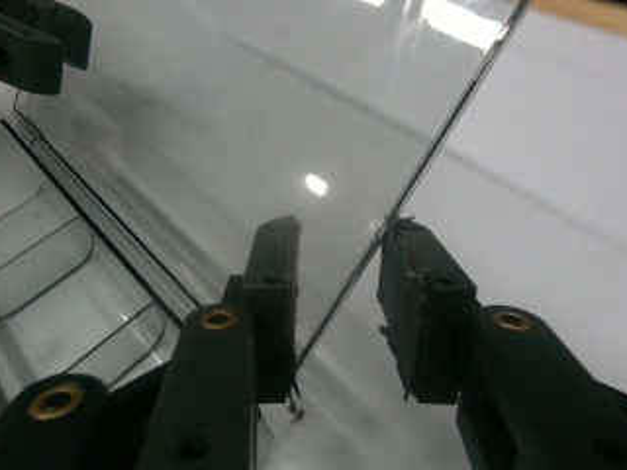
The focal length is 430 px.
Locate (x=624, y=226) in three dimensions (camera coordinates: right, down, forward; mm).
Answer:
(134, -4, 188)

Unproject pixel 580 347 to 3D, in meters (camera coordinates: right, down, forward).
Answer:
(0.097, 0.041, 0.158)

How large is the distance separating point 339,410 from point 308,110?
0.164 meters

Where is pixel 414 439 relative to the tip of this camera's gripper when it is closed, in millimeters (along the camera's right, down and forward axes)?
(29, 62, 30)

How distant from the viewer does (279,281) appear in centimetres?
7.6

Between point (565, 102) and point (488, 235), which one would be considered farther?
point (565, 102)

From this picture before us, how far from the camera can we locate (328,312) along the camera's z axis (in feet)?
0.551

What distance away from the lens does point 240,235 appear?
0.195 m

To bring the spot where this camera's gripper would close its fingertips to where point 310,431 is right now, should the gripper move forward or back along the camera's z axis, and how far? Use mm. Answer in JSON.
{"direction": "forward", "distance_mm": 33}

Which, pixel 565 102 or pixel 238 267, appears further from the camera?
pixel 565 102

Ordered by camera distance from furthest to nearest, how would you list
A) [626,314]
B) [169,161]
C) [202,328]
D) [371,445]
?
[169,161] > [626,314] > [371,445] > [202,328]

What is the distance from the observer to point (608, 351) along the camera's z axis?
0.157 m

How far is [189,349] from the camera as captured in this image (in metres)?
0.063

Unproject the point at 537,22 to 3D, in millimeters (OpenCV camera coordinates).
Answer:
(149, -141, 286)

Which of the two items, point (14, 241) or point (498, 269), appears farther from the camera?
point (14, 241)

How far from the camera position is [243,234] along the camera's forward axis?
0.641ft

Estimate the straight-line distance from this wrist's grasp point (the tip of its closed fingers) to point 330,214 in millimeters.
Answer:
88

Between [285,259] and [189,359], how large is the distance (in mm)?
29

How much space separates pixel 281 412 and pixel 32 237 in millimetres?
148

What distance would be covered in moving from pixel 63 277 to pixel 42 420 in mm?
153

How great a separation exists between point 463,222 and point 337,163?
67 millimetres

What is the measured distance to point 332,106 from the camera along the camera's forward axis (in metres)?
0.245

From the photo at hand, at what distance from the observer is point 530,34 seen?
0.279 m

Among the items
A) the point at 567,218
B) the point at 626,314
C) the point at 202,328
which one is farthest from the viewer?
the point at 567,218

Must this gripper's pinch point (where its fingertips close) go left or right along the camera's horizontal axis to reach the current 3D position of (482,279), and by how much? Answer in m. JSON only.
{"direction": "right", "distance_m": 0.065}

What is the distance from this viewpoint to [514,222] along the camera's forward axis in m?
0.192
